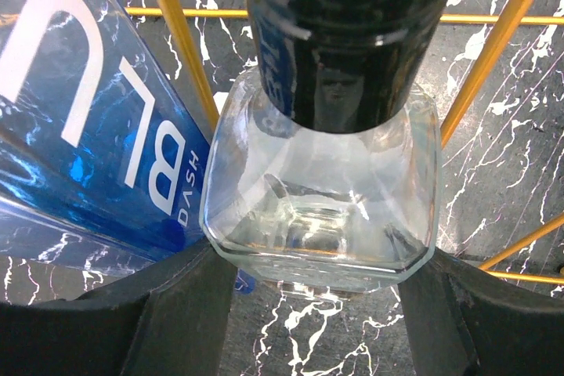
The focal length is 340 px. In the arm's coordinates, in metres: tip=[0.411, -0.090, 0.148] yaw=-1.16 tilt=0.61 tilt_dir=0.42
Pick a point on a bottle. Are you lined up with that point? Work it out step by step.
Bottle: at (319, 211)
Where the gripper would land if it went straight down: (315, 231)
Offset right in the image ≈ 0.002 m
Offset up in the image ≈ 0.027 m
Image right, in the arm's axes = (cos(yaw), sin(yaw)) = (cos(-1.16), sin(-1.16)) = (0.399, -0.917)
Image up, in the arm's axes = (-sin(yaw), cos(yaw)) = (0.917, 0.399)
Move = offset right × image right + offset up × image up = 0.002 × (0.399, -0.917) + 0.027 × (0.917, 0.399) = (0.026, 0.009) m
Target = tip + move = (0.411, -0.090) + (0.026, 0.009) = (0.437, -0.081) m
Distance to move = √(0.026² + 0.009²) = 0.028 m
Lined up (within 0.02 m)? 0.028 ≥ 0.02, so no
